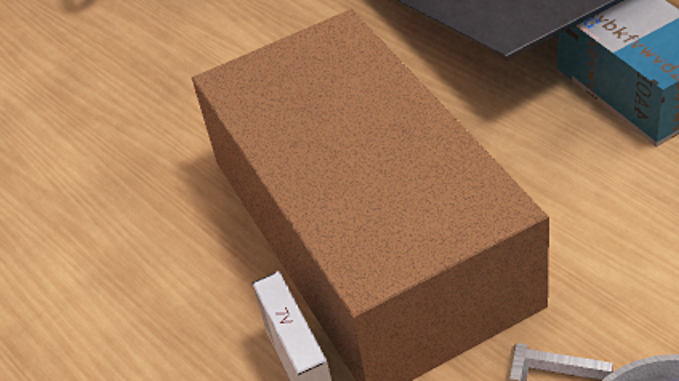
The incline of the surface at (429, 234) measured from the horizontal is 0°.
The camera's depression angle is 47°.
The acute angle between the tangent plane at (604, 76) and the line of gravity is 0°.
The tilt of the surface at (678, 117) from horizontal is 90°.
